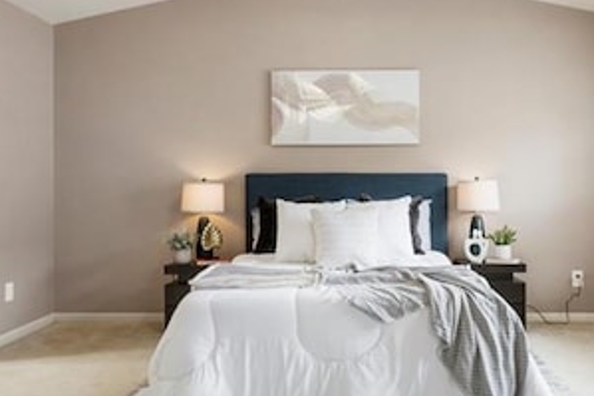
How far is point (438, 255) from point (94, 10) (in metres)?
3.40

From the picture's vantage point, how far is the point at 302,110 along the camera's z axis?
4934 millimetres

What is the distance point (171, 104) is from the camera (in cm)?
506

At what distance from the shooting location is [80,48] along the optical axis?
5149 mm

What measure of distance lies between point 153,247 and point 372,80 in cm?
230

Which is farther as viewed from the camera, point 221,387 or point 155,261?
point 155,261

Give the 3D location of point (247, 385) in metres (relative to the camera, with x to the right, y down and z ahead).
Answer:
(-0.22, 0.86, 2.75)

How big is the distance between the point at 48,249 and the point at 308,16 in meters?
2.90

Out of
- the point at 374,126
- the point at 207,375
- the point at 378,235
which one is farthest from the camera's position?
the point at 374,126

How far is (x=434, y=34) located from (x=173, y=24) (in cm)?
218

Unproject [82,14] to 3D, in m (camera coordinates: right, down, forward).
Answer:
(-1.74, -1.50, 5.05)

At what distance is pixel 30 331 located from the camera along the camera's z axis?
4.77 m

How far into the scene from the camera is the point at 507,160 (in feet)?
15.7

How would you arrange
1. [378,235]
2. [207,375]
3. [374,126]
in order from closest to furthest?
[207,375] < [378,235] < [374,126]

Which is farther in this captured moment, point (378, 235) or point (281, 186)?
point (281, 186)

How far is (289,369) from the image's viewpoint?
274 centimetres

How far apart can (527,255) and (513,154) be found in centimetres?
86

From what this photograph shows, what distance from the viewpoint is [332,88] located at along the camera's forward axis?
16.1 feet

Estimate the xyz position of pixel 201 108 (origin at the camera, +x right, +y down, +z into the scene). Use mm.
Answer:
(-776, -747, 5042)

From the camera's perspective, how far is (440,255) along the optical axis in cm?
433

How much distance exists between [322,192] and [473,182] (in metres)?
1.23

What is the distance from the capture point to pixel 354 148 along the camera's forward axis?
492cm

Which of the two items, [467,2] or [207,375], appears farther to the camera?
[467,2]
